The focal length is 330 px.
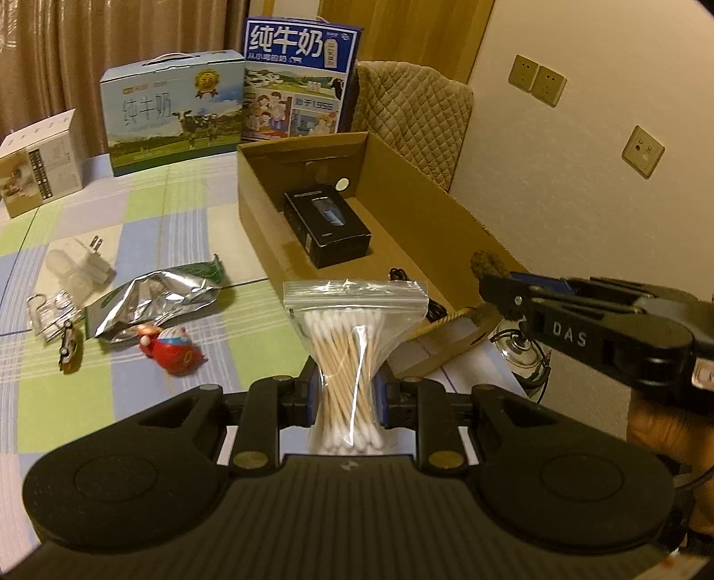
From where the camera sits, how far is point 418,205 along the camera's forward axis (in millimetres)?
444

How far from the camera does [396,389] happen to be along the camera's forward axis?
0.110 m

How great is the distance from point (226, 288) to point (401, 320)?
30.4 cm

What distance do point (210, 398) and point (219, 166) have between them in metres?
0.596

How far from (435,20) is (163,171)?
0.744 m

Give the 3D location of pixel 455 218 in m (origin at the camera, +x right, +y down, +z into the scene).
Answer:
(0.122, -0.088, 0.396)

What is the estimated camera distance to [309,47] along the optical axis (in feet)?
1.620

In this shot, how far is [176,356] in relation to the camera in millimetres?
288

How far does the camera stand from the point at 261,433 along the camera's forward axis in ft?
0.233

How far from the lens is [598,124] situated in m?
0.547

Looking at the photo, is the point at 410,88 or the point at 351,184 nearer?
the point at 351,184

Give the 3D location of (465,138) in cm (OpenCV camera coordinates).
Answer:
(33.6, -46.5, 92.2)

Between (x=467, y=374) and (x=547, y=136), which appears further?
(x=547, y=136)

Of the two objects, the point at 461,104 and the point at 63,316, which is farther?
the point at 461,104

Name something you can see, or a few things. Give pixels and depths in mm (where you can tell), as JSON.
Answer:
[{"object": "small white carton", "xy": [42, 167]}, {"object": "black product box", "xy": [329, 228], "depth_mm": 436}, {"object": "pale blue milk case", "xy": [174, 118], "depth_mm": 486}, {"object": "crumpled foil pouch", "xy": [156, 299], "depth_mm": 332}, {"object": "taller dark blue milk case", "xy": [299, 76], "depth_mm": 539}, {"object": "white plug adapter", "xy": [89, 264], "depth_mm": 312}]

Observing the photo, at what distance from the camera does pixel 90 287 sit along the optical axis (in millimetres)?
330

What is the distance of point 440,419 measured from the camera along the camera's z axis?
7.9 centimetres

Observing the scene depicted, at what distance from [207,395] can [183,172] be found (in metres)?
0.585
